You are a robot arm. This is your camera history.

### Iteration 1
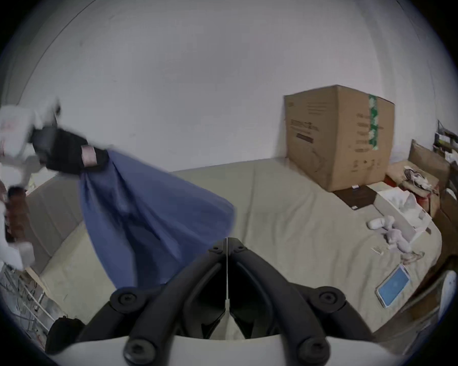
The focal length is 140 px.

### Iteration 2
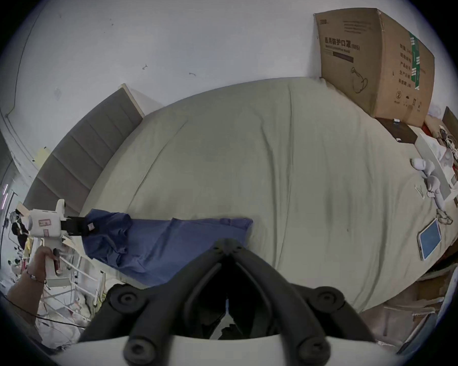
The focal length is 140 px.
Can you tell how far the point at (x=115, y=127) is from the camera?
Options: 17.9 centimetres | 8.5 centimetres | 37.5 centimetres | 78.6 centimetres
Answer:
78.6 centimetres
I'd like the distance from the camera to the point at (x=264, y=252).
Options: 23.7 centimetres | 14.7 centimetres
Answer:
23.7 centimetres
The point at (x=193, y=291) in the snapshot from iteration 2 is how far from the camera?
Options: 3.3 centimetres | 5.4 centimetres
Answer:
5.4 centimetres
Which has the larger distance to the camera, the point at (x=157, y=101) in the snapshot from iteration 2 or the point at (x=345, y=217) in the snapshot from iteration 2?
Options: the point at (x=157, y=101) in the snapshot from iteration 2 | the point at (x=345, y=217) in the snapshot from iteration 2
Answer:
the point at (x=157, y=101) in the snapshot from iteration 2
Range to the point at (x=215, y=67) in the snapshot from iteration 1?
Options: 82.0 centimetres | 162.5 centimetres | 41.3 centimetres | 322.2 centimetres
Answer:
82.0 centimetres
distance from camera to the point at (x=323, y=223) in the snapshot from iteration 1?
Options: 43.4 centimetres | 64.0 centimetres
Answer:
43.4 centimetres
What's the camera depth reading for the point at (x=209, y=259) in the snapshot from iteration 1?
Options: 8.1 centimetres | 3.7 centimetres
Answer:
8.1 centimetres
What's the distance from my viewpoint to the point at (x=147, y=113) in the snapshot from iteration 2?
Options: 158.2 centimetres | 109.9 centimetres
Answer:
109.9 centimetres
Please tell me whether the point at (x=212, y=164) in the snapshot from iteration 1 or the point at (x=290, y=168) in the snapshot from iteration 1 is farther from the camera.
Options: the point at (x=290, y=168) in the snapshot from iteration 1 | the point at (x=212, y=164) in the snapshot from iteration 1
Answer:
the point at (x=212, y=164) in the snapshot from iteration 1
